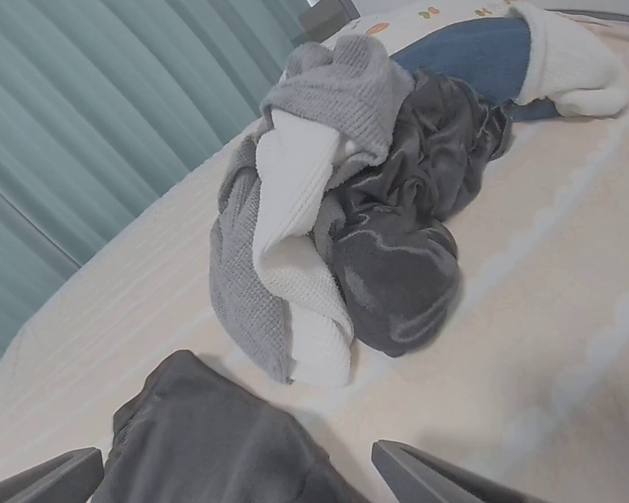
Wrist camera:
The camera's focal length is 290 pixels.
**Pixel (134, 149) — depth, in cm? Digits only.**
115.8

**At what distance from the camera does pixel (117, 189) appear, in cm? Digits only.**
118.7

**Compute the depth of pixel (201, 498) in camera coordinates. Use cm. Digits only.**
12.0

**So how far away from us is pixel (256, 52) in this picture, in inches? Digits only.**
48.6

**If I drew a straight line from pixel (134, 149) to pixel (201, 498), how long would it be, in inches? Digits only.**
55.9

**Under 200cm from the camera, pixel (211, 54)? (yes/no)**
yes

